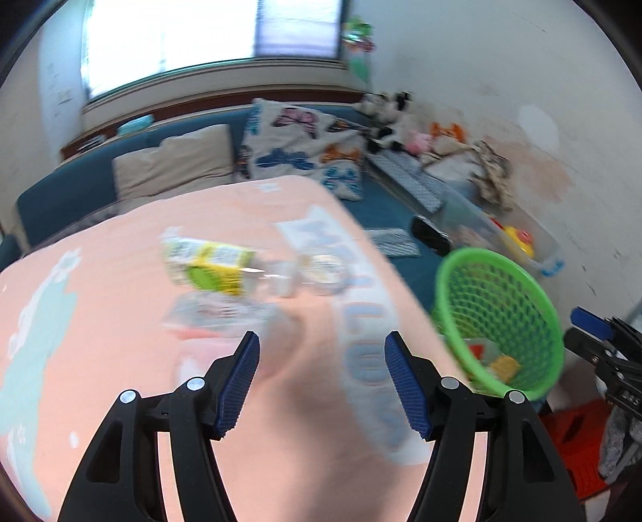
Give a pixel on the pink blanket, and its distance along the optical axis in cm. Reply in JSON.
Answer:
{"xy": [120, 321], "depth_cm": 23.5}

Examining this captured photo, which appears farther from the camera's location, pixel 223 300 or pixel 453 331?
pixel 453 331

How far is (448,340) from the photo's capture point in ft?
0.830

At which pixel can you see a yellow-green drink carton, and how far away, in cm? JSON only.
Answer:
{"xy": [213, 265], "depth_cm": 24.6}

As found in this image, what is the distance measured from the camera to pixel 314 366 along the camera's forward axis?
0.770ft

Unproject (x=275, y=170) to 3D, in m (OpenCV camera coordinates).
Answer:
(-0.193, -0.435, 0.978)

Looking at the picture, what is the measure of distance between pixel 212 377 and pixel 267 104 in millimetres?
1160

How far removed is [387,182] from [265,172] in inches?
23.43

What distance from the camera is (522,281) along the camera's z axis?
344mm

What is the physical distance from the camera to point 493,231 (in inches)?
23.41

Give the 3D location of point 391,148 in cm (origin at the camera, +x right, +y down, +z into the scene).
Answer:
(34.7, -61.0, 106.5)

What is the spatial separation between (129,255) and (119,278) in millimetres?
50

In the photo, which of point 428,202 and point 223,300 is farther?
point 428,202

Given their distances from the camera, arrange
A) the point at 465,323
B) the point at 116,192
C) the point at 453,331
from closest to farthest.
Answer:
the point at 453,331 < the point at 465,323 < the point at 116,192

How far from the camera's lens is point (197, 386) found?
70mm

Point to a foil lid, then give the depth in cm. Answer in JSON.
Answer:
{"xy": [323, 269], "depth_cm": 28.4}

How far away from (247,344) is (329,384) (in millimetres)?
146

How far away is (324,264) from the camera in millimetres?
293

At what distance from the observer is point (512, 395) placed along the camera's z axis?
2.42 inches

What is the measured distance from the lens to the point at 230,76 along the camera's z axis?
4.001 ft
